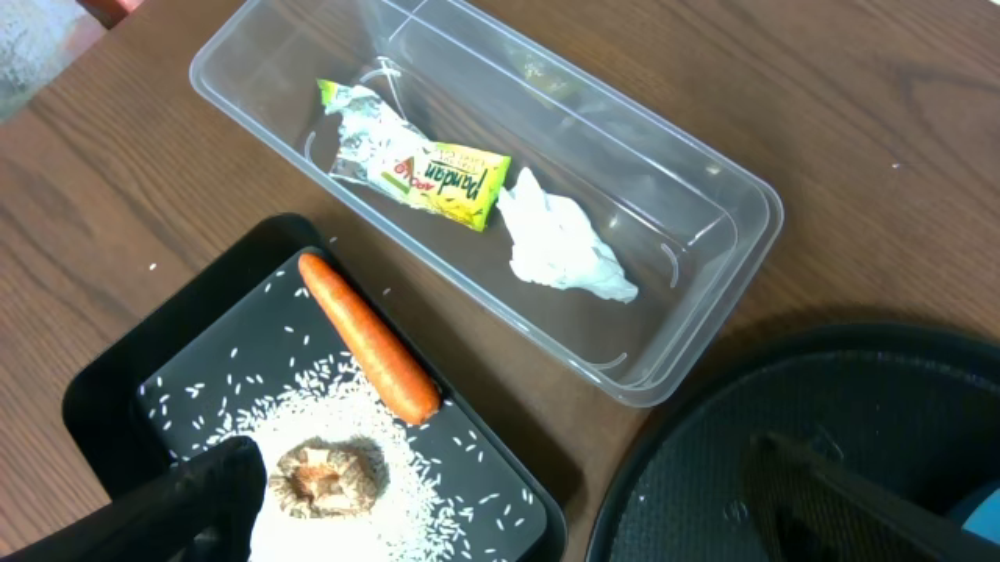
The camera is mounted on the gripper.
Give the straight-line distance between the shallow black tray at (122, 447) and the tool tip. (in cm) About 34 centimetres straight-line.
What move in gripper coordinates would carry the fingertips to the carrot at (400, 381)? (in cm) Shift 6 centimetres left, 12 centimetres down and 18 centimetres forward.
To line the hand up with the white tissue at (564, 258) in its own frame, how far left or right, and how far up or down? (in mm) Move 39 millimetres right and 55 millimetres down.
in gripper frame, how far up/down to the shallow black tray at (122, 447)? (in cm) Shift 17 centimetres down.
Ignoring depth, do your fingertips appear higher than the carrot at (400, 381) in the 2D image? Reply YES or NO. NO.
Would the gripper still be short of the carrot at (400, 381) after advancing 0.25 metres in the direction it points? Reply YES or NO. NO
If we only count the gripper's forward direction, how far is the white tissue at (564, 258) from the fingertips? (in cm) It's 22 centimetres.
